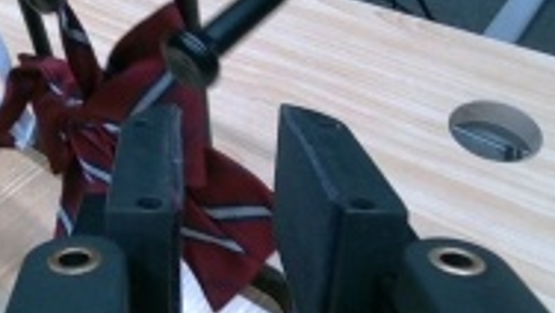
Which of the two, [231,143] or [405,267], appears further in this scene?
[231,143]

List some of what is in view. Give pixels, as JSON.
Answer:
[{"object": "bow tie", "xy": [92, 146]}]

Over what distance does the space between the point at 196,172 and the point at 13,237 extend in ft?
0.504

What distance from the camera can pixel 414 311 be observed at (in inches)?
2.75

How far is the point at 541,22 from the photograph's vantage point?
1.569 m

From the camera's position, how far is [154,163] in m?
0.085

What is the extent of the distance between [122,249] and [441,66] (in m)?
0.377

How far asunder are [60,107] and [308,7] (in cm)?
26.6

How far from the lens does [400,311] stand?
75 millimetres

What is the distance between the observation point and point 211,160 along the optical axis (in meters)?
0.210

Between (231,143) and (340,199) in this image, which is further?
(231,143)

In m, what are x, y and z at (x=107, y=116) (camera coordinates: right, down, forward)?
(-0.060, -0.014, 0.220)

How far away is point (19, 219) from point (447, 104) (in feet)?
0.833

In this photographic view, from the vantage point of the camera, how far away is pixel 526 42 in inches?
59.64

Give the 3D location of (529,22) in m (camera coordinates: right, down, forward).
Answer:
(0.555, -0.302, 1.530)

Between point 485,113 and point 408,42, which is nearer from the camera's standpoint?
point 485,113

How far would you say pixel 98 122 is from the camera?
227 millimetres

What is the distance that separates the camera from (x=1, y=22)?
444 mm
